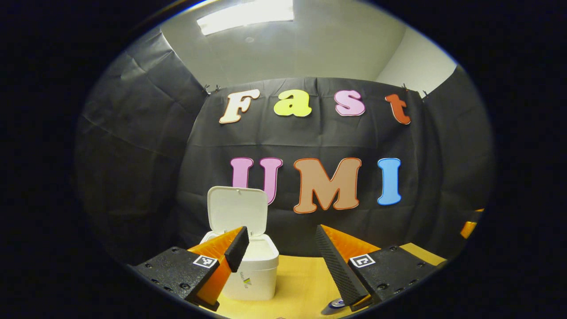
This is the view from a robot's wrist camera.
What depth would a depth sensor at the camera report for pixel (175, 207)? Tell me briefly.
0.698m, roughly.
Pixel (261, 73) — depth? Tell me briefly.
It's roughly 1.783m from the lens.
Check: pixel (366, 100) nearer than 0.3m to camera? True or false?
false
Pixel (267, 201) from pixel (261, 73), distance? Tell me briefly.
Looks like 2.196m.
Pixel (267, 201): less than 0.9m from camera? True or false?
true
